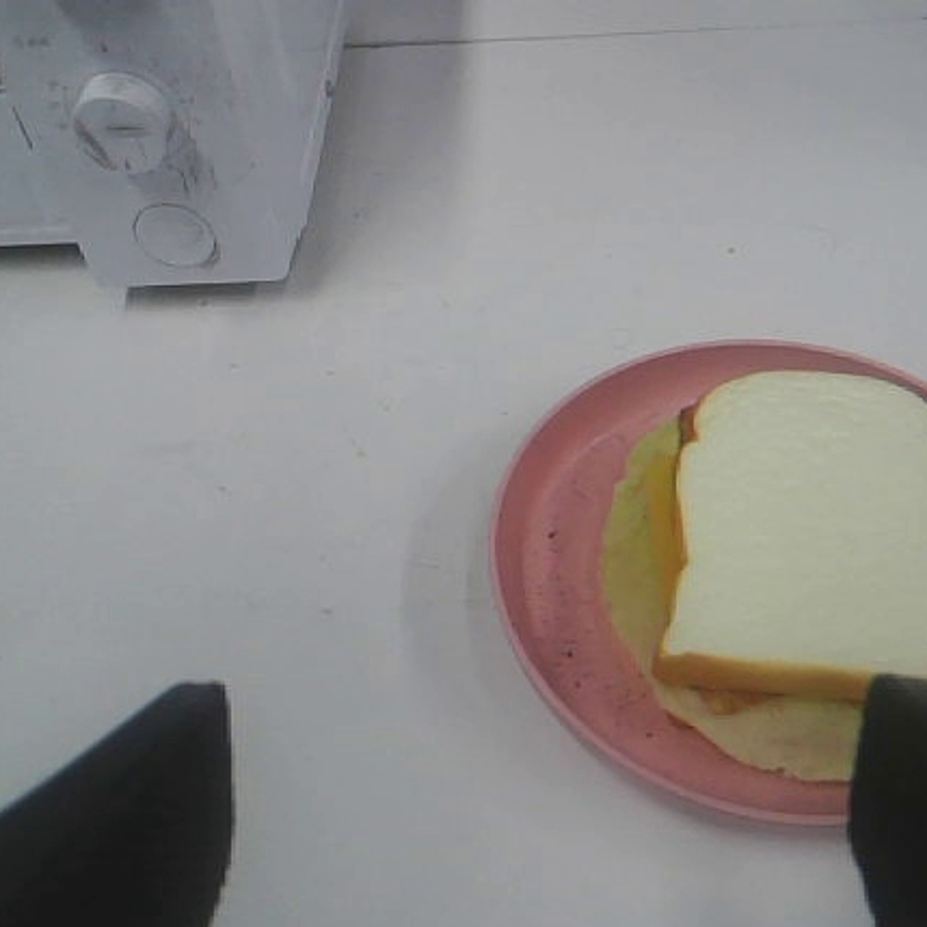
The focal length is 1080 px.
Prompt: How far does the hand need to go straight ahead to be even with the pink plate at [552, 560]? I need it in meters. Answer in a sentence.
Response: For the fingertips to be even with the pink plate at [552, 560], the arm must advance 0.278 meters.

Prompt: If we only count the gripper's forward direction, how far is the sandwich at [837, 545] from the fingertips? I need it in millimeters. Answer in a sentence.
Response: The forward distance from the fingertips along the approach axis to the sandwich at [837, 545] is 227 millimeters.

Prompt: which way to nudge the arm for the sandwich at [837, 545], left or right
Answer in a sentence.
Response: To reach the sandwich at [837, 545], the hand has to go right.

